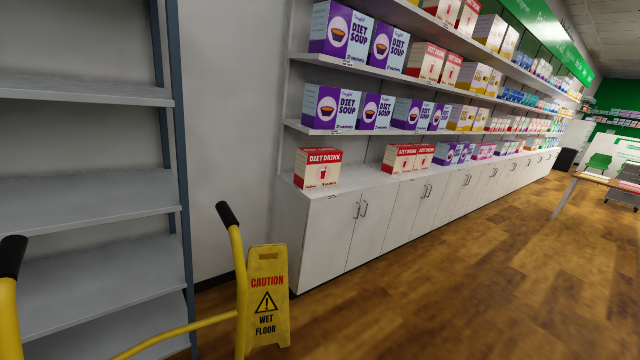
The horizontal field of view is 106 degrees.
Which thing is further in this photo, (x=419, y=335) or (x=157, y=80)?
(x=419, y=335)

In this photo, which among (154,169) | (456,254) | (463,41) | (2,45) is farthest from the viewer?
(456,254)

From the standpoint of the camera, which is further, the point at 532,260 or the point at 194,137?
the point at 532,260

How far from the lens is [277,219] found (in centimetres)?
177.2

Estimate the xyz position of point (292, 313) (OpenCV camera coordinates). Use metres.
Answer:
(-0.188, 0.912, 1.666)

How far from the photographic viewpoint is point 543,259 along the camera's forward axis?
2.772 meters

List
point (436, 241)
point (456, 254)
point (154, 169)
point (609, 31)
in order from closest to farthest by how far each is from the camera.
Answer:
point (154, 169) < point (456, 254) < point (436, 241) < point (609, 31)

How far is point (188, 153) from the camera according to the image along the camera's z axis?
4.395ft

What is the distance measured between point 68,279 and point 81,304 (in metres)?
0.183

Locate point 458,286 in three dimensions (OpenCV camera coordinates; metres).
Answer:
(1.223, 0.941, 2.154)

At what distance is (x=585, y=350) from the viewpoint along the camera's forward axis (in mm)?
1730

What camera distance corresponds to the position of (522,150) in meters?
4.739

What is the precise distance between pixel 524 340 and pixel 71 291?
2.663 metres

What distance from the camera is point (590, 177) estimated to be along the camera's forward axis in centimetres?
370.3

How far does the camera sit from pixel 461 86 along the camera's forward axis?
2379mm

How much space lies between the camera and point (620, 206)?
5.163 m

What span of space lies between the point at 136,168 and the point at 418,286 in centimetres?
218.4

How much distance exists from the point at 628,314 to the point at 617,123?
11006 mm

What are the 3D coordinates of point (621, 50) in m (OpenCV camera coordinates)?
(7.010, -3.011, 5.670)

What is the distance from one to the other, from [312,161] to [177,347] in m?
1.189

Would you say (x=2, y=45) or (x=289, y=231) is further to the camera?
(x=289, y=231)

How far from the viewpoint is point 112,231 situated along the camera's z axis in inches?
49.53

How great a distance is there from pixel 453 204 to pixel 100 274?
10.380ft
